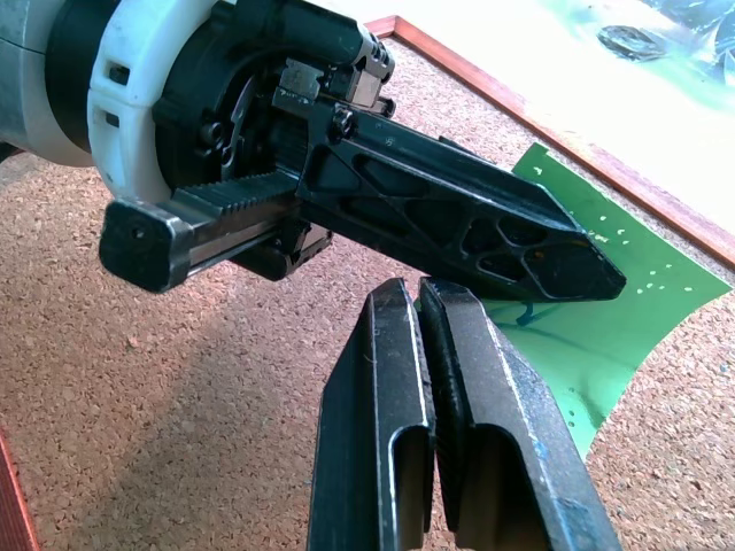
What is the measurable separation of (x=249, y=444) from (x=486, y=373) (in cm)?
10.1

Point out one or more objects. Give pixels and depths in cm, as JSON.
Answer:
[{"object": "green note", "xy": [609, 333], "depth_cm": 10.1}]

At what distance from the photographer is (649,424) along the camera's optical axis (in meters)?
0.154

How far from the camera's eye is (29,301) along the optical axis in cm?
16.5

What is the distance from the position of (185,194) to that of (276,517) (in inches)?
3.84

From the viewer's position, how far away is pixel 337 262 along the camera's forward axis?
0.187m

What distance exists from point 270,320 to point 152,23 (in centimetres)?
10.4

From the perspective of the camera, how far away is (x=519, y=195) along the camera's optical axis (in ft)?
0.329

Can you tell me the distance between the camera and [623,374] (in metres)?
0.103

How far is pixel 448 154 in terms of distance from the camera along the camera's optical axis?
102mm

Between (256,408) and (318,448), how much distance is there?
9.4 cm

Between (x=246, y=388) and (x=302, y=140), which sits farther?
(x=246, y=388)

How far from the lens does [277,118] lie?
0.110 m

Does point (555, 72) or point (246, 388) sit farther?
point (555, 72)

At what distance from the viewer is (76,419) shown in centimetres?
14.2

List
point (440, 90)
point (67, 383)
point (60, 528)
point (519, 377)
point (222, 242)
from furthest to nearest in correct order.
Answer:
point (440, 90), point (67, 383), point (60, 528), point (222, 242), point (519, 377)

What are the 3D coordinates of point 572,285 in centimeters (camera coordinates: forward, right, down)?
(10.0, 4.7, 0.2)

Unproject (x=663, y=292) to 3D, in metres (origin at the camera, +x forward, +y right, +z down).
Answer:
(0.099, 0.067, 0.004)
